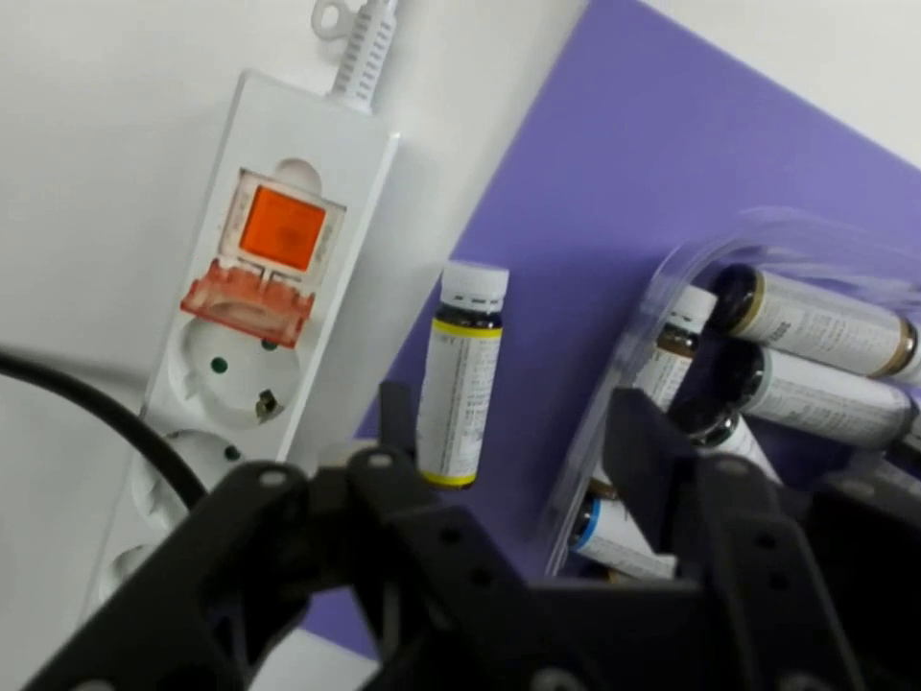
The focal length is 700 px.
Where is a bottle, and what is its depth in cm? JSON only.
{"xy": [465, 332], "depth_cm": 23.0}
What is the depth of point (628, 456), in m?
0.153
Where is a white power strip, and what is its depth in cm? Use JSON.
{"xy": [308, 150], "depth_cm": 20.0}
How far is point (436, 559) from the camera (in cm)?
9.2
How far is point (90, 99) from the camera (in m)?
0.234
